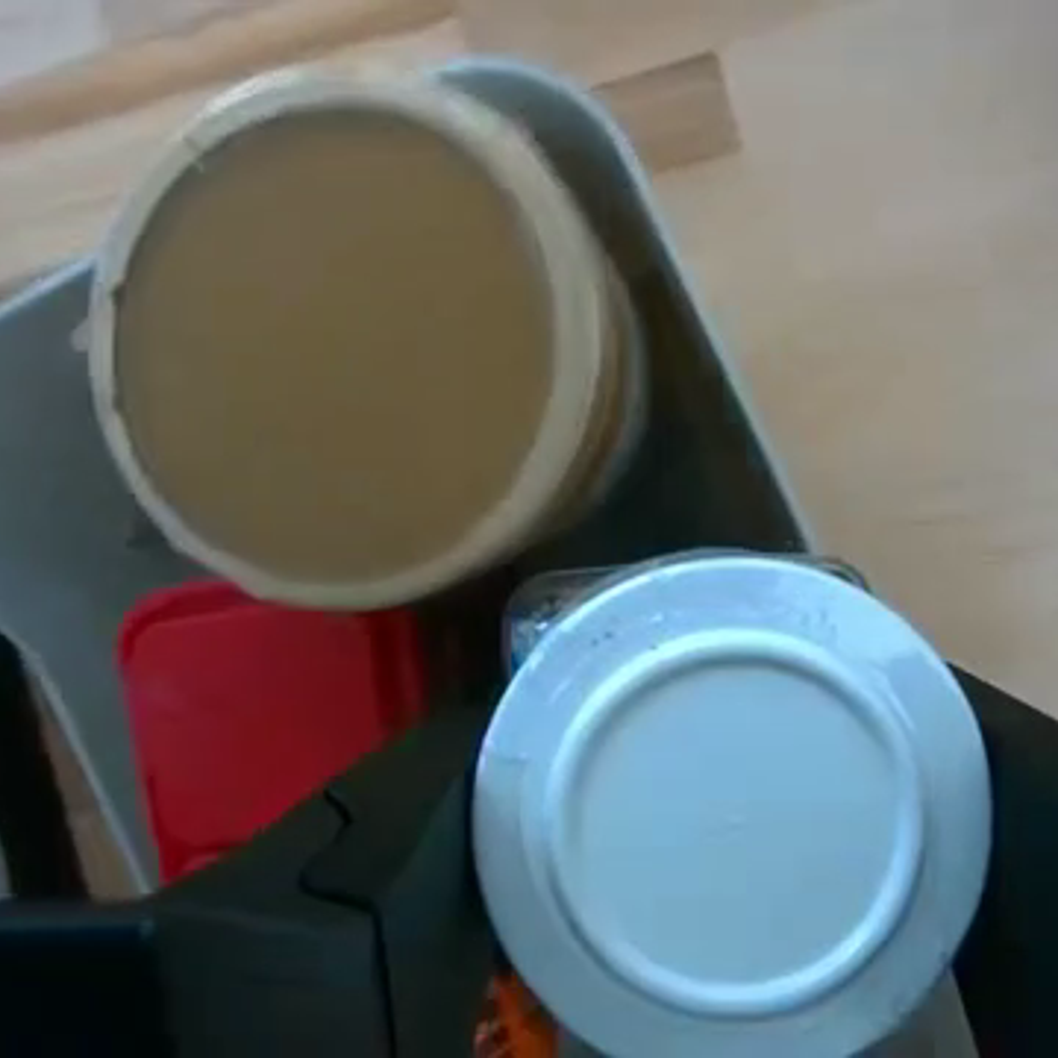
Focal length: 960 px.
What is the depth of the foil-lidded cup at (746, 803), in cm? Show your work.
True size ~ 4.3 cm
Endpoints: (477, 803), (991, 803)
Size in the image = 991 - 477 = 514 px
Distance = focal length * true size / size in the image = 960 * 4.3 / 514 = 8.0 cm
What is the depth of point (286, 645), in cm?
13.9
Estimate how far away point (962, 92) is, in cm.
19.9
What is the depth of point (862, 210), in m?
0.203
